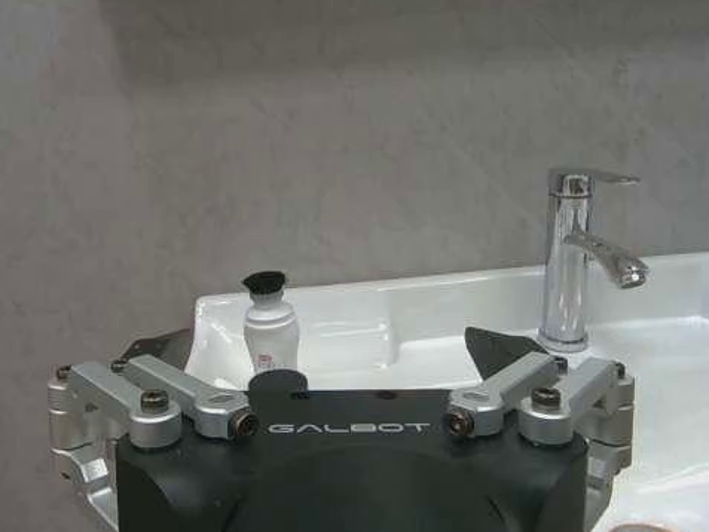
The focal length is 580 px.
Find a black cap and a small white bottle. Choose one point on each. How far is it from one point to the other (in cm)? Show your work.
Black cap: pixel (262, 283), depth ≈ 43.6 cm
Small white bottle: pixel (272, 332), depth ≈ 42.9 cm
Offset in the image plane ≈ 3.6 cm
Depth offset = 43.6 - 42.9 = 0.7 cm
Total distance = sqrt(offset in the image plane^2 + depth offset^2) = sqrt(3.6^2 + 0.7^2) = 3.7 cm
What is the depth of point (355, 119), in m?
0.64
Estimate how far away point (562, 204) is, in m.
0.58
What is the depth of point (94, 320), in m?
0.67
